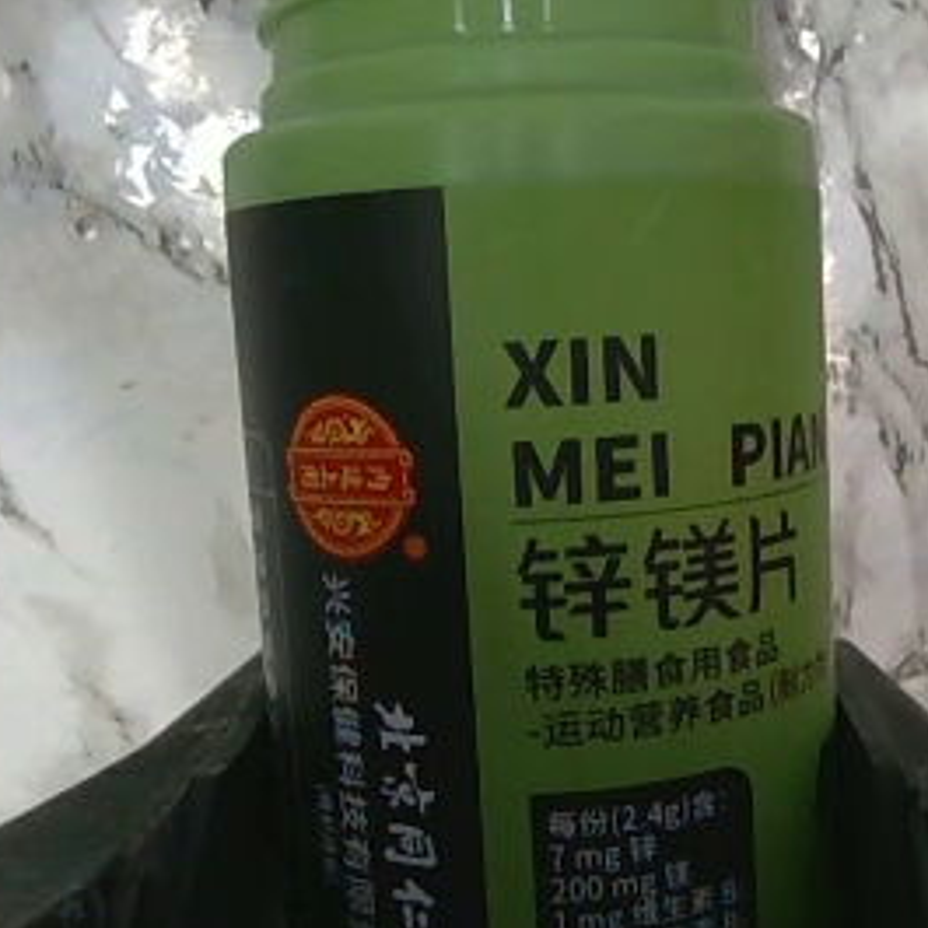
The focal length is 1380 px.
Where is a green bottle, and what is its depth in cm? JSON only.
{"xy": [523, 197], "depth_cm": 9.2}
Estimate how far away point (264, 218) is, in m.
0.101
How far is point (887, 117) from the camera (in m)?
0.161
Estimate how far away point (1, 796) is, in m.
0.213
